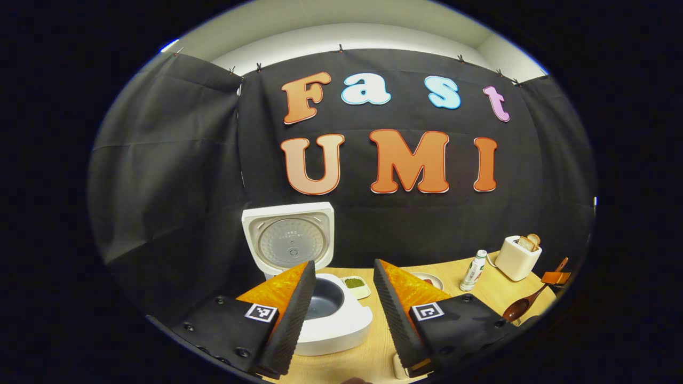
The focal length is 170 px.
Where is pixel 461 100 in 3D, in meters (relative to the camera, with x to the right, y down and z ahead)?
(0.567, -0.509, 0.536)

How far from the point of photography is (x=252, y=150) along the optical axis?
85.8cm

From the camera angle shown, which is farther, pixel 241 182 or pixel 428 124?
pixel 241 182

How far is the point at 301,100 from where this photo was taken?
2.488 ft

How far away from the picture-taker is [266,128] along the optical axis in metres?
0.84

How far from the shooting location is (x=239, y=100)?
0.81 meters

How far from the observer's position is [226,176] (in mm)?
755

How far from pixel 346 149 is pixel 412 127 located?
1.023 feet

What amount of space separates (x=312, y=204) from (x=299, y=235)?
4.19 inches

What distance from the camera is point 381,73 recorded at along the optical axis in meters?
0.63

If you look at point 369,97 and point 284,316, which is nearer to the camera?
point 284,316

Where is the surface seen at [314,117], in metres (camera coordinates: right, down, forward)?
(-0.135, -0.431, 0.755)

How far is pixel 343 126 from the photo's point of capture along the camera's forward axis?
0.72 metres

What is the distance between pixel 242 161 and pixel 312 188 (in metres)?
0.49

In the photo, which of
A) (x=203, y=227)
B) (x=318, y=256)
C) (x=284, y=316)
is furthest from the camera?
(x=203, y=227)

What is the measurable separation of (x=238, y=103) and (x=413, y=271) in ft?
4.78

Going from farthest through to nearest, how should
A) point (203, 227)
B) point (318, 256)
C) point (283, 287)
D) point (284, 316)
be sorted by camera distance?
1. point (203, 227)
2. point (318, 256)
3. point (283, 287)
4. point (284, 316)

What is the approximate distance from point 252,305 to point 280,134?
2.989 ft

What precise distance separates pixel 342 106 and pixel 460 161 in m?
0.61

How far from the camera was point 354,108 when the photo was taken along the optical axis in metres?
0.70

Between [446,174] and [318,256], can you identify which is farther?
[446,174]

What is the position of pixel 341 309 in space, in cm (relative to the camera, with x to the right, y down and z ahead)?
(-0.1, 29.8, 31.0)

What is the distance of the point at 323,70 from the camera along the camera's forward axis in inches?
27.59
